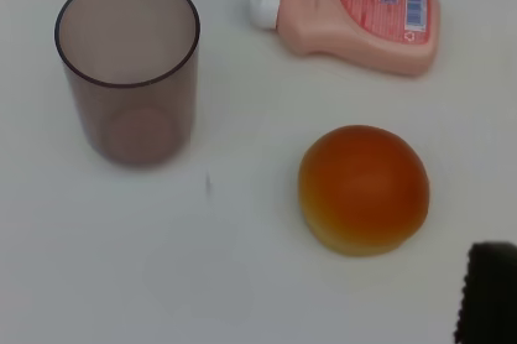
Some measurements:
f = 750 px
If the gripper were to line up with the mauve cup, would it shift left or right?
left
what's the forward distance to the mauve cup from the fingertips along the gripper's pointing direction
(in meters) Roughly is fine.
0.26
